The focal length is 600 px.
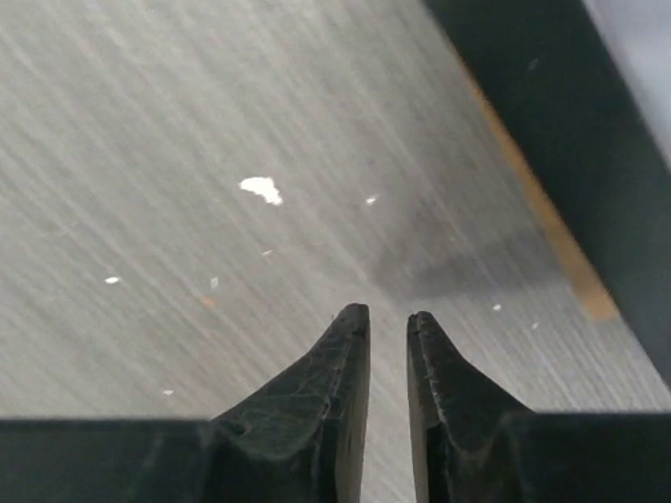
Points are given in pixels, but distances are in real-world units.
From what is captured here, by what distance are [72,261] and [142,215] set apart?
0.110 ft

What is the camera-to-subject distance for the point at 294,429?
0.244 ft

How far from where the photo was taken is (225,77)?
0.133 meters

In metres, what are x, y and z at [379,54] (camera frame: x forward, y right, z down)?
(0.121, 0.009, -0.041)

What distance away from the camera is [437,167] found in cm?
13.4

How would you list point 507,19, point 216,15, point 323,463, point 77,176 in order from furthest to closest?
point 77,176
point 216,15
point 507,19
point 323,463

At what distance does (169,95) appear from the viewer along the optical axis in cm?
14.0

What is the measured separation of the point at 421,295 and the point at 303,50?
7.0 cm

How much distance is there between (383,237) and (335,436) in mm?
75

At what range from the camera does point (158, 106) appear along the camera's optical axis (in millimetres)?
142

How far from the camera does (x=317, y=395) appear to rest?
0.293 feet

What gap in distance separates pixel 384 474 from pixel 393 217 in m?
0.112

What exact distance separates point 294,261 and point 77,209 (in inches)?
2.41

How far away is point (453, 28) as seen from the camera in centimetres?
10.7

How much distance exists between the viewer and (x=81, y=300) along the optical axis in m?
0.193

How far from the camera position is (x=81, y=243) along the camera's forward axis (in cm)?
17.7

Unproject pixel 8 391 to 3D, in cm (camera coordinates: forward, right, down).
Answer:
(23.5, -12.2, 5.3)

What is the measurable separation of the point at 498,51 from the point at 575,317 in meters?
0.076

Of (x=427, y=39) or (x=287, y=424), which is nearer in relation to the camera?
(x=287, y=424)

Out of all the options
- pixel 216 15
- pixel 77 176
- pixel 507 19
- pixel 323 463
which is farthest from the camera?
pixel 77 176

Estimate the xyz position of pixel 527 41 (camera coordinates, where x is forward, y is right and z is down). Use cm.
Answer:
(10.5, 3.5, -3.8)

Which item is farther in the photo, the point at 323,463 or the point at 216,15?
the point at 216,15

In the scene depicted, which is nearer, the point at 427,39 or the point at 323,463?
the point at 323,463
